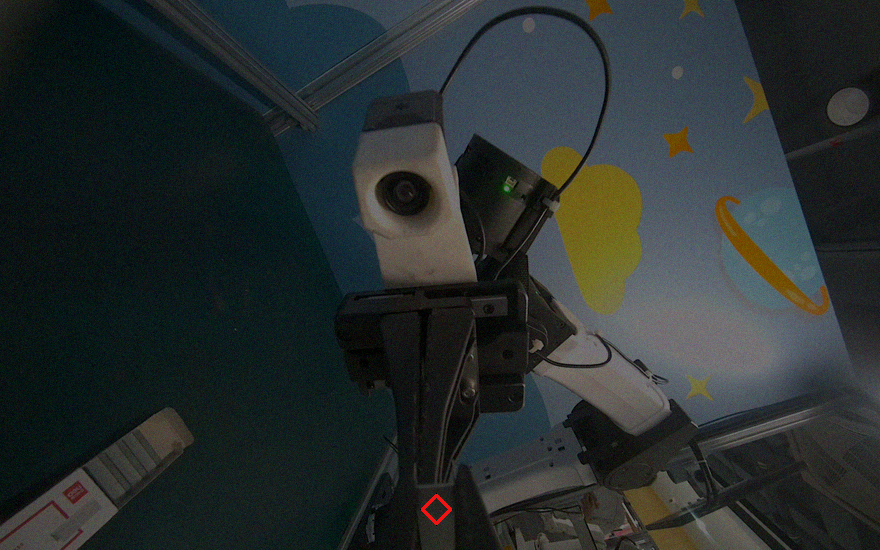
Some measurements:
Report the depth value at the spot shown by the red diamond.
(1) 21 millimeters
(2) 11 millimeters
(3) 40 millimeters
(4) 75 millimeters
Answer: 4
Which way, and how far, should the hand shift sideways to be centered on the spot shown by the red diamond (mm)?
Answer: right: 1 millimeter
